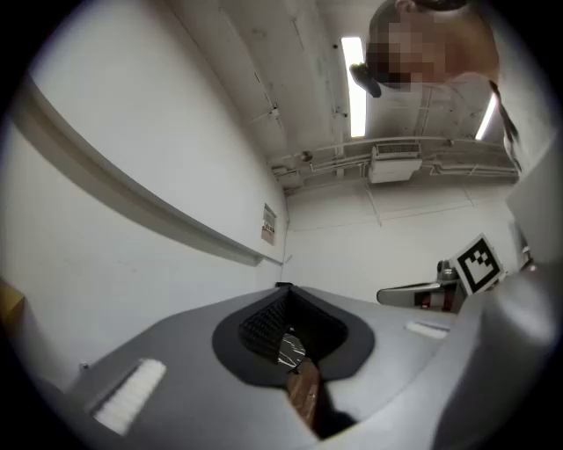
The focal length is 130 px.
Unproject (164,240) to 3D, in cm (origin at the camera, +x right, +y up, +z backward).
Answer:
(-79.4, -11.7, -70.3)

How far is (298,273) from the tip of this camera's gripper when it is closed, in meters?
2.24

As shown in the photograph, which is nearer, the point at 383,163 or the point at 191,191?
the point at 191,191

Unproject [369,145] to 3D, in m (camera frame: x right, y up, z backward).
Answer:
(1.647, 1.475, -2.035)

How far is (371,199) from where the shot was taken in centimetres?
226.8

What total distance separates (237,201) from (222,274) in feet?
2.42

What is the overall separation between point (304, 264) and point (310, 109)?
2457 millimetres

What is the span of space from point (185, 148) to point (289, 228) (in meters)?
2.16

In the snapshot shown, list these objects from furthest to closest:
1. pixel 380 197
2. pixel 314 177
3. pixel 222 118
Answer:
pixel 314 177, pixel 380 197, pixel 222 118

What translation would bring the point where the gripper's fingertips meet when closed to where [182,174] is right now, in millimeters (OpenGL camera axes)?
(-677, 376, -617)

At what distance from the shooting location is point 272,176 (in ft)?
7.67

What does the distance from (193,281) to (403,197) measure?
3.46 metres

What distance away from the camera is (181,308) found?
0.70 m

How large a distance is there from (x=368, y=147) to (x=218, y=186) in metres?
2.67

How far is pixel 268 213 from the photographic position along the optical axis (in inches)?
82.65

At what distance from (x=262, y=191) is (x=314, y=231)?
1.22m

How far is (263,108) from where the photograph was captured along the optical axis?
1422 millimetres

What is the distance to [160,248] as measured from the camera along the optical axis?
67.1 cm

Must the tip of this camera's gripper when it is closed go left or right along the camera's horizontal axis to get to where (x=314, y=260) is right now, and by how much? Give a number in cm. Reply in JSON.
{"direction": "right", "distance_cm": 53.1}

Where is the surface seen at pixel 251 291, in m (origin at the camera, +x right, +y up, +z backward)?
(-0.405, -0.871, -1.542)

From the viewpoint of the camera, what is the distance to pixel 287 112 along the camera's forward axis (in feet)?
5.28

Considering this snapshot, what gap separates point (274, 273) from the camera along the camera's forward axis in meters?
2.01

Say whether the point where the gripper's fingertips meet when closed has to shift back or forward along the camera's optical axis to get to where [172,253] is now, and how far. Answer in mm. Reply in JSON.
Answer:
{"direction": "forward", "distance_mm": 641}

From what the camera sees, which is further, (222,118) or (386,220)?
(386,220)

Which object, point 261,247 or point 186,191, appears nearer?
point 186,191

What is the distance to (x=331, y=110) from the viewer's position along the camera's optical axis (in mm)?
1421

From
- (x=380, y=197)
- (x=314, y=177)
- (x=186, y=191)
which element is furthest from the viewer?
(x=314, y=177)
